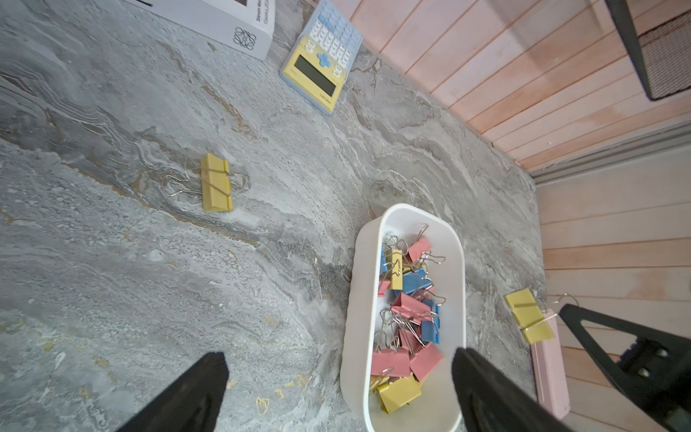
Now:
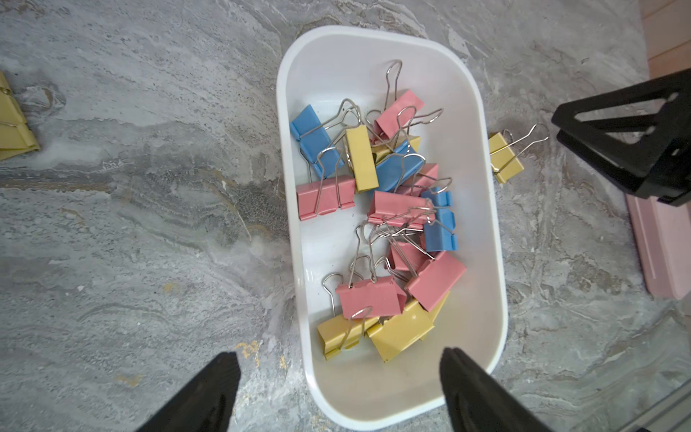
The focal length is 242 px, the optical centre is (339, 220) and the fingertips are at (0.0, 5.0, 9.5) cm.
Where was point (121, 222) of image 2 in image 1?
[256, 267]
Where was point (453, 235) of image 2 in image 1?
[438, 333]
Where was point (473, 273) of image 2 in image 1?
[446, 362]
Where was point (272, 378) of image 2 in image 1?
[310, 408]
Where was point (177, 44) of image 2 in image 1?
[313, 172]
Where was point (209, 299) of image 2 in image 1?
[288, 336]
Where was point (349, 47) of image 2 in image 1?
[409, 213]
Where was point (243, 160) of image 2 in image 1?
[329, 248]
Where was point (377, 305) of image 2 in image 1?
[394, 367]
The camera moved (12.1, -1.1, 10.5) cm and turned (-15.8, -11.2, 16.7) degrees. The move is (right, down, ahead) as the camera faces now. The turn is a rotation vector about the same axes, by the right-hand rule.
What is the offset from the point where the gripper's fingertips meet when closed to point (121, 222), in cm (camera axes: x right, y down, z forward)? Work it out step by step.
In image 1: (256, 267)
Lens distortion: small
Corrected for the turn = (256, 267) rotated by (15.8, 11.2, -16.7) degrees = (313, 214)
Disparity in x = 313 - 121 = 192 px
Pixels from centre = 313 - 339 = -26 px
Depth = (focal length * move right - pixels from centre * move ahead) / disparity = (242 * 12.1 - (-26) * 10.5) / 192 = (2928.2 - (-273)) / 192 = 3201.2 / 192 = 16.7 cm
Right of the camera = (x - centre x) * depth / focal length = (121 - 339) * 16.7 / 242 = -15.0 cm
Down from the camera = (y - centre y) * depth / focal length = (222 - 220) * 16.7 / 242 = 0.1 cm
Offset = (right, down, depth) - fingertips = (-15.0, 0.1, 16.7) - (0.0, 5.0, 9.5) = (-15.0, -4.9, 7.2) cm
Is that point where the fingertips would close? no
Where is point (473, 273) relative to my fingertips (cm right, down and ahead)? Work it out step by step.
In image 1: (446, 362)
Lens distortion: small
Corrected for the turn = (446, 362) rotated by (15.8, 11.2, -16.7) degrees = (523, 253)
Disparity in x = 523 - 473 = 50 px
Pixels from centre = 523 - 339 = 184 px
Depth = (focal length * move right - pixels from centre * move ahead) / disparity = (242 * 12.1 - 184 * 10.5) / 50 = (2928.2 - 1932) / 50 = 996.2 / 50 = 19.9 cm
Right of the camera: about 11.0 cm
Down from the camera: about 4.0 cm
Offset = (right, down, depth) - fingertips = (11.0, 4.0, 19.9) - (0.0, 5.0, 9.5) = (11.0, -1.0, 10.4) cm
Is that point where the fingertips would close? no
